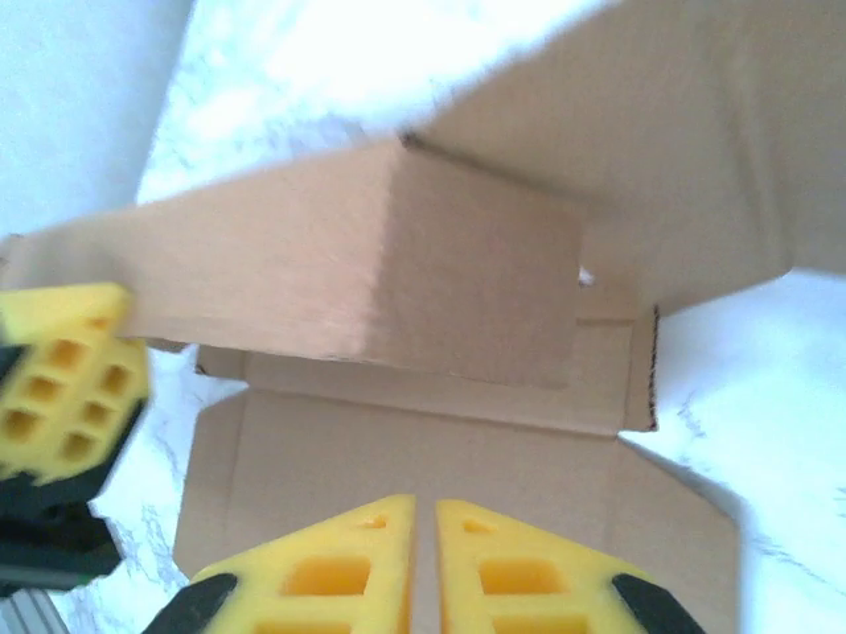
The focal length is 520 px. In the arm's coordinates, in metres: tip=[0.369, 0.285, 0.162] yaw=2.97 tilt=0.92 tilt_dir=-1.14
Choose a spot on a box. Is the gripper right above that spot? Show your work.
Box: pixel (394, 300)
Spot straight below the gripper: (650, 493)
Error right in the picture ≈ -0.003 m
Error up in the picture ≈ 0.041 m
Picture right, in the arm's axes = (cos(yaw), sin(yaw)) = (cos(2.97), sin(2.97)) = (-0.985, 0.171)
Picture up, in the arm's axes = (-sin(yaw), cos(yaw)) = (-0.171, -0.985)
Move = error right × picture right + error up × picture up = -0.003 × (-0.985, 0.171) + 0.041 × (-0.171, -0.985) = (-0.004, -0.041) m
Target = tip + move = (0.369, 0.285) + (-0.004, -0.041) = (0.365, 0.244) m
Distance to move = √((-0.004)² + (-0.041)²) = 0.041 m
Lined up (within 0.02 m)? 0.041 ≥ 0.02, so no
